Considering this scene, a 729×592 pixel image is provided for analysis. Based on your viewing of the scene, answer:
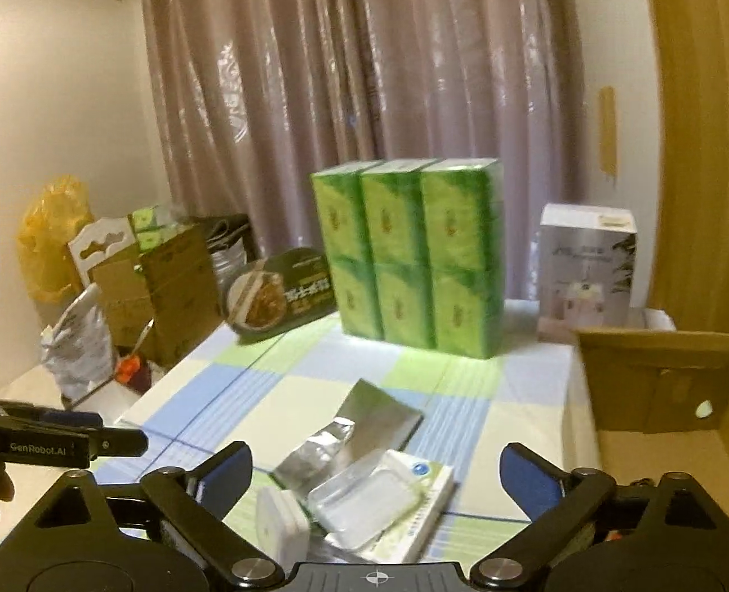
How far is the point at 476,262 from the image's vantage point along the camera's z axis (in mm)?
514

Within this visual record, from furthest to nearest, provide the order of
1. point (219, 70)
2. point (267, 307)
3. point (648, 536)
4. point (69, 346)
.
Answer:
1. point (219, 70)
2. point (69, 346)
3. point (267, 307)
4. point (648, 536)

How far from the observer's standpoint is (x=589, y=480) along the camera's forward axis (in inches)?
3.06

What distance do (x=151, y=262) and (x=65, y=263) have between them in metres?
0.487

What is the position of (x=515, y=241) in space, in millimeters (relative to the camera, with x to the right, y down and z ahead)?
(542, -205, 1458)

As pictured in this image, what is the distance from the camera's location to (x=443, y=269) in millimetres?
544

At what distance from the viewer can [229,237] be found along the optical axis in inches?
63.08

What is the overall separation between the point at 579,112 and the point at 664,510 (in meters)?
1.498

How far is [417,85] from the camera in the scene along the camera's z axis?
140.6 centimetres

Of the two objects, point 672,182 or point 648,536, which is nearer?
point 648,536

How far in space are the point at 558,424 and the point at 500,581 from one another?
0.438 m

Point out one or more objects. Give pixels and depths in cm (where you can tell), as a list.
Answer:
- cardboard box [716,441]: 33.4 cm
- white square night light [280,526]: 29.2 cm
- silver foil pouch [358,427]: 39.6 cm
- clear plastic case [364,501]

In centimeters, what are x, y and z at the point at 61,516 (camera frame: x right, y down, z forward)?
(-6.2, 4.2, 6.0)

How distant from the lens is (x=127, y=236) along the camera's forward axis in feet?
4.900

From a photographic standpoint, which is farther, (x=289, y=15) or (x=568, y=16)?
(x=289, y=15)

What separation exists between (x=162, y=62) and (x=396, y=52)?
1.111m

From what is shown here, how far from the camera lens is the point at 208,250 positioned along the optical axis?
1.515m

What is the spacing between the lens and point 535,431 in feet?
1.391
